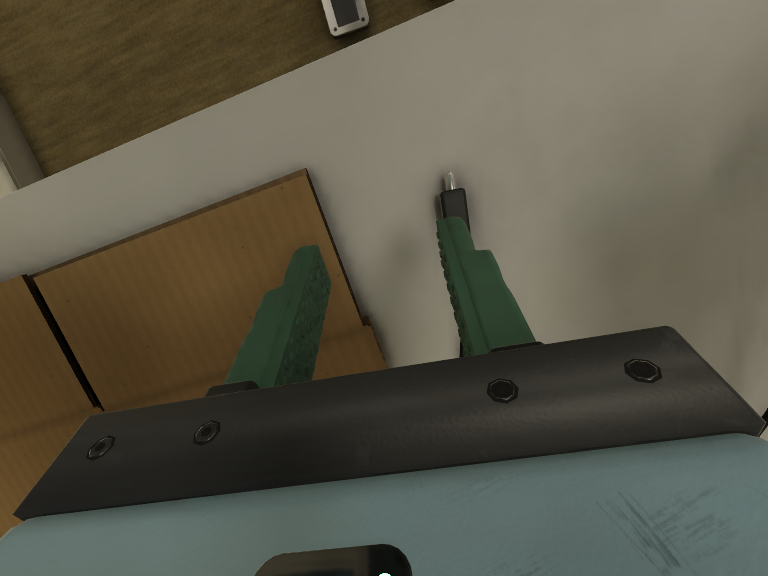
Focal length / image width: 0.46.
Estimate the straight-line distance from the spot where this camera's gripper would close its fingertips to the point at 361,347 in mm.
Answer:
83

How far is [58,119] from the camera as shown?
0.958 metres

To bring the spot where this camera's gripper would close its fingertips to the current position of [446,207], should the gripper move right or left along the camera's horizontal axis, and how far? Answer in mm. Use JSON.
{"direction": "right", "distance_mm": 33}

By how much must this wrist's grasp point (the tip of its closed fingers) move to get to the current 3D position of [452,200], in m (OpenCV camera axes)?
(0.036, -0.031, 0.038)

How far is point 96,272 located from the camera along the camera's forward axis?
21.5 centimetres

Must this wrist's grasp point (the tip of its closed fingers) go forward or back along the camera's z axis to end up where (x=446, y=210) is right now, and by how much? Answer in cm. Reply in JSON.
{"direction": "forward", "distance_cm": 4.0}

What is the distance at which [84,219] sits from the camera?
0.728 ft

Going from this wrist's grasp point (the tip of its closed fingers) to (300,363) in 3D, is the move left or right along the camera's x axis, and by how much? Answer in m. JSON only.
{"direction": "left", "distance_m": 0.023}

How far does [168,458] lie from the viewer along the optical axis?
0.202 feet

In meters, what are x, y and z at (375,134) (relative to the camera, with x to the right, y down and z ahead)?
(-0.005, -0.082, 0.199)

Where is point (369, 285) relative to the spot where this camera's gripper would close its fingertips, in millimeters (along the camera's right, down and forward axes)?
(-7, 13, 65)

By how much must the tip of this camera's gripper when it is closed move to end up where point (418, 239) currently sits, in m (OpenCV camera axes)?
(0.021, -0.013, 0.057)

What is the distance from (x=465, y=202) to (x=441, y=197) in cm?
1.3

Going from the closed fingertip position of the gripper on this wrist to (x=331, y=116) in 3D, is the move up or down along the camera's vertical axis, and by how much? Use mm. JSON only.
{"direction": "up", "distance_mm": 77}

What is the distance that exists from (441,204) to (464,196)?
0.040ft

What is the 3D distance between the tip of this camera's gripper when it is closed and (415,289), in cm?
6.8

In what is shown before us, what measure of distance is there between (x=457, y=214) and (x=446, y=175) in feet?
0.069

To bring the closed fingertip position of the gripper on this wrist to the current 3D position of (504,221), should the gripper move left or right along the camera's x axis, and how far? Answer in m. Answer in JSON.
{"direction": "right", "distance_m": 0.067}

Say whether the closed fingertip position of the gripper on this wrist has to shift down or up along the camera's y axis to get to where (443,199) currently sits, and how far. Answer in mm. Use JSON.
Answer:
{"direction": "up", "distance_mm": 31}

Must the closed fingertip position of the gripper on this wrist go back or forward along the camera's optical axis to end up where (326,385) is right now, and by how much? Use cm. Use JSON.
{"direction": "back", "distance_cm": 8.5}
